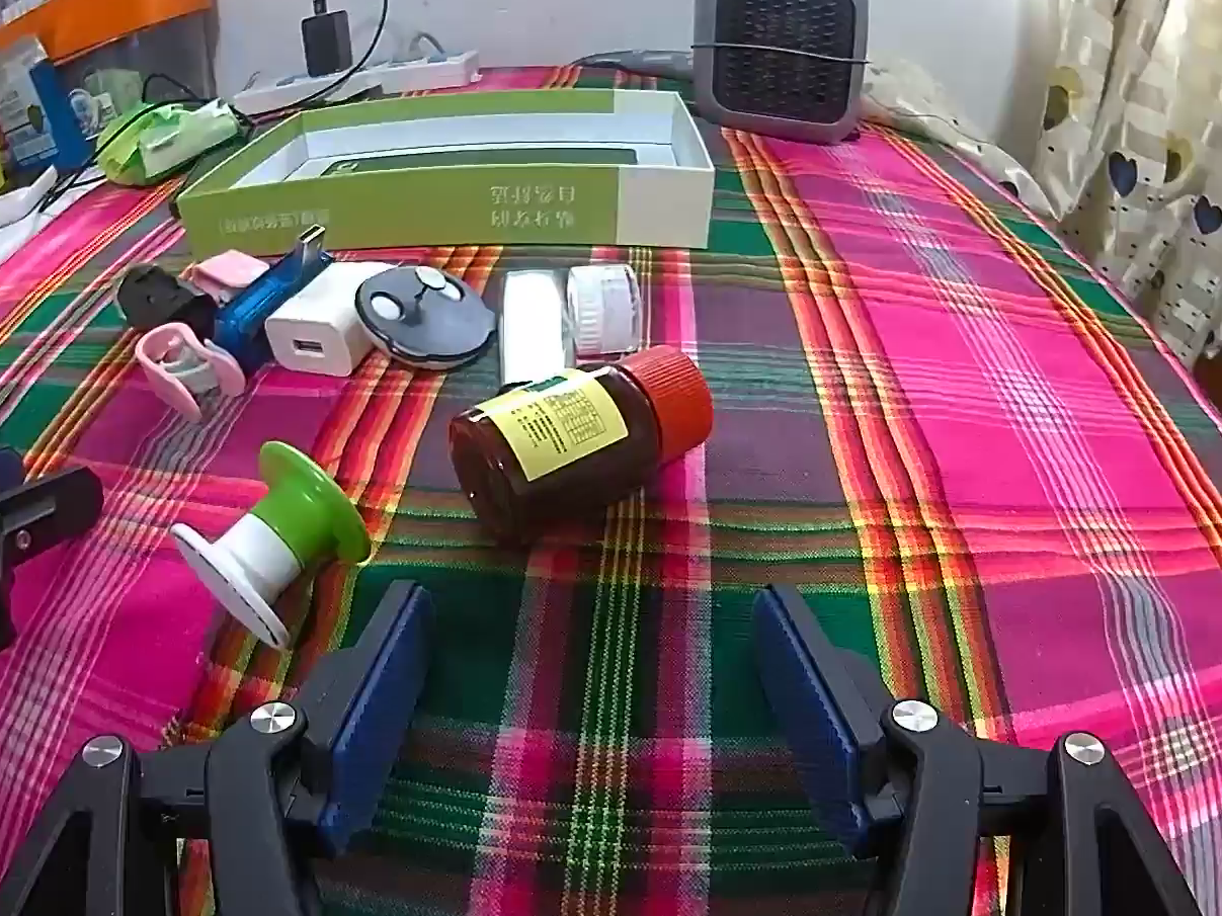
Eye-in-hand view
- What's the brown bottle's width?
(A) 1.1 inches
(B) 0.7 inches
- (A)
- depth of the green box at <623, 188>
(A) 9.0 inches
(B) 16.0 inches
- (A)
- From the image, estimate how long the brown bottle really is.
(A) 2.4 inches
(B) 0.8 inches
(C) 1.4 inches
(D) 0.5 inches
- (A)
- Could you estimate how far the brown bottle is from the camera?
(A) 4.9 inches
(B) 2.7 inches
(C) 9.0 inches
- (A)
